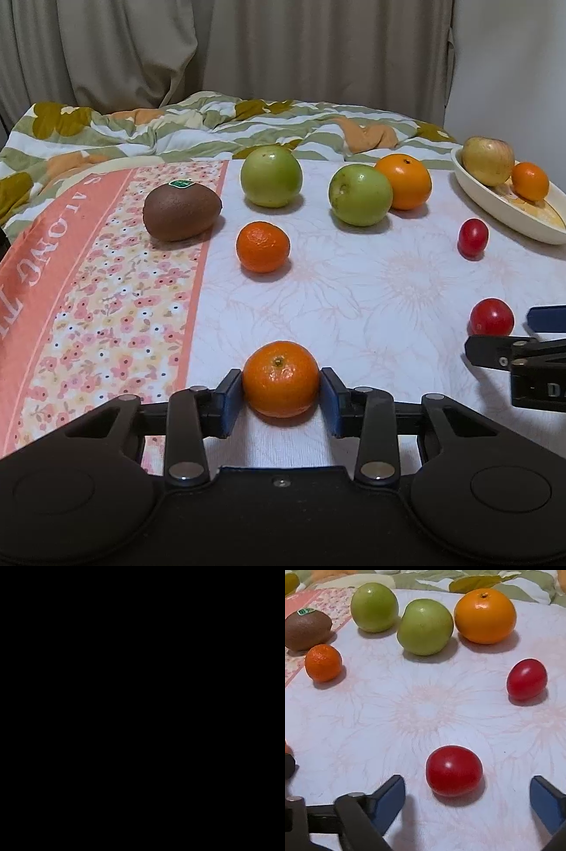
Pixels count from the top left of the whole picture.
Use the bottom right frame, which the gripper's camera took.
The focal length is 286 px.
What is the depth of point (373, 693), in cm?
23.0
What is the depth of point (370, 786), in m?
0.173
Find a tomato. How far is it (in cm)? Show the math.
Location: (454, 770)
Opposite edges: (425, 772), (483, 772)
Size in pixels = 483 - 425 = 58 px
Actual size ≈ 3.3 cm
Distance from the camera = focal length * actual size / size in pixels = 286 * 3.3 / 58 = 16.3 cm
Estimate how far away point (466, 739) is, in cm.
19.7
